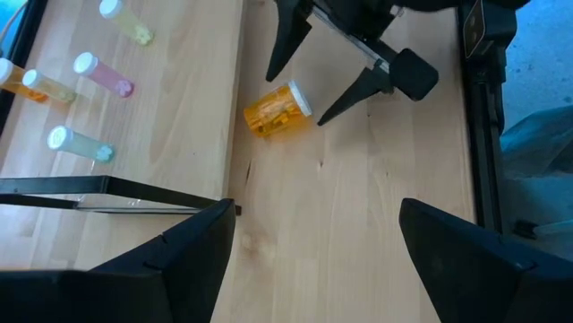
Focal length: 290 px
1. If the camera photo were rotated 360 degrees, which side of the white cap at (x=86, y=62) would the orange bottle at (x=281, y=109) appear on: right or left?
right
2. When pixel columns are numbered from the right, which object has the smaller column index, the orange bottle at (x=281, y=109) or the white cap at (x=86, y=62)?
the orange bottle
3. If you stood in front of the camera looking at it, would the small bottle at (x=66, y=140) be on your left?
no
4. From the viewpoint of someone looking back toward the camera, is the small bottle at (x=66, y=140) on their left or right?
right
